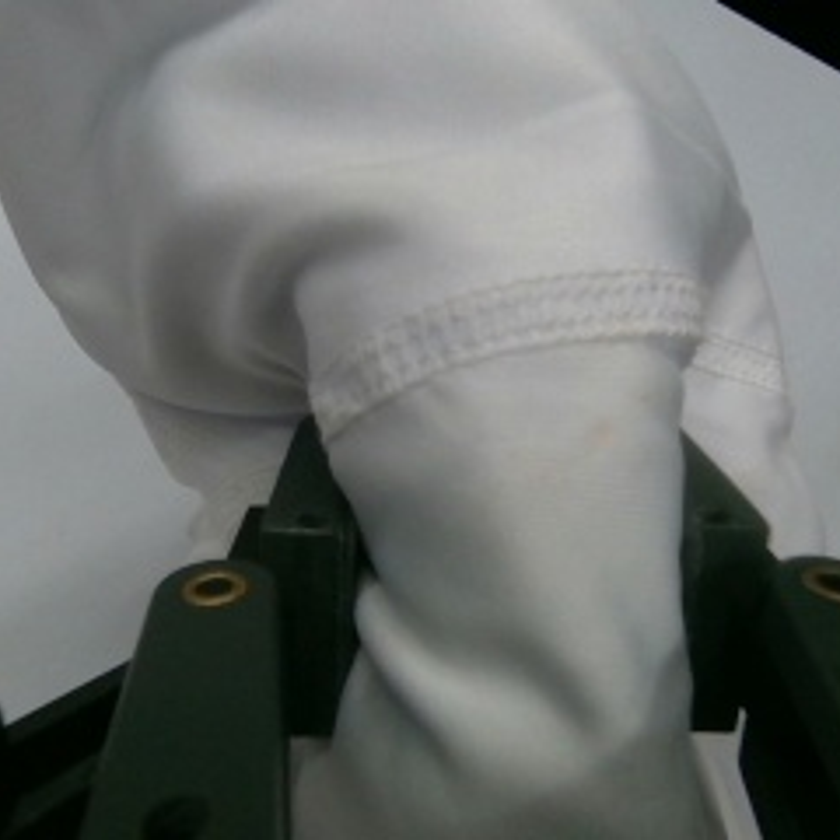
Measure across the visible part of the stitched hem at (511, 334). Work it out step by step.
Actual size ≈ 4.1 cm
Endpoints: (311, 388), (697, 285)
Apparent size = √((697 − 311)² + (388 − 285)²) = 400 px
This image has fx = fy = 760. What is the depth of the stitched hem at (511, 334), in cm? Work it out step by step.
Distance from the camera = focal length × actual size ÷ apparent size = 760 × 4.1 ÷ 400 = 7.8 cm
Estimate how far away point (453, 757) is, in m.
0.071
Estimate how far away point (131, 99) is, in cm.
8.1
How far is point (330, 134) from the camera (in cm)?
7.5
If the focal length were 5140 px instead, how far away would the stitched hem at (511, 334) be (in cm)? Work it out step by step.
Distance from the camera = focal length × actual size ÷ apparent size = 5140 × 4.1 ÷ 400 = 52.7 cm
